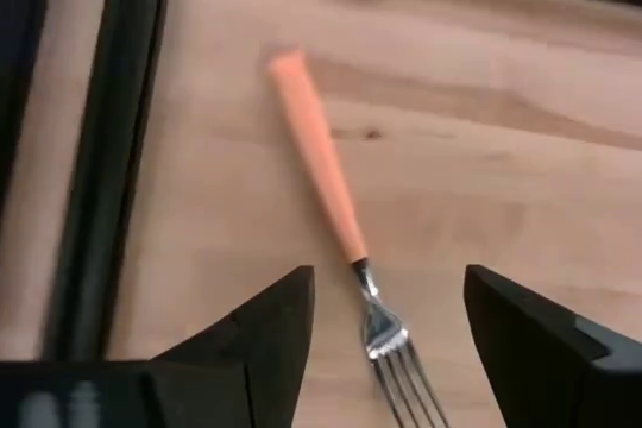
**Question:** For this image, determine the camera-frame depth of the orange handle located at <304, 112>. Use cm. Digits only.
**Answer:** 20.5

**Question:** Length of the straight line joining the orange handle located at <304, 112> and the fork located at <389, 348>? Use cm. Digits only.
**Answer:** 13.3

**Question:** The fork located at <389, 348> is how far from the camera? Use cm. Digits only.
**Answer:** 20.2

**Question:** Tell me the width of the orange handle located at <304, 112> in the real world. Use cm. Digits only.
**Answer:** 1.7

